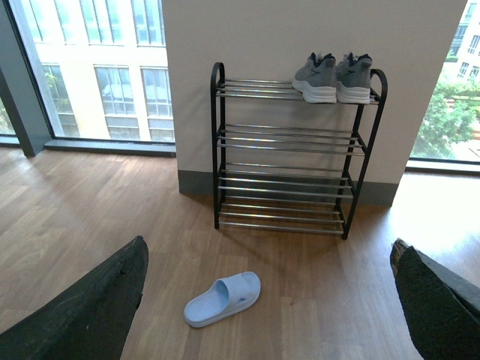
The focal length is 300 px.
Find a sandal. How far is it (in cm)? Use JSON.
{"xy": [223, 298], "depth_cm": 79.0}
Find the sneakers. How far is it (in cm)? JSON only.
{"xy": [334, 77], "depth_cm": 72.9}
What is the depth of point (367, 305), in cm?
80.6
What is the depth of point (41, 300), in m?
0.819
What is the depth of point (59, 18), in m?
1.401
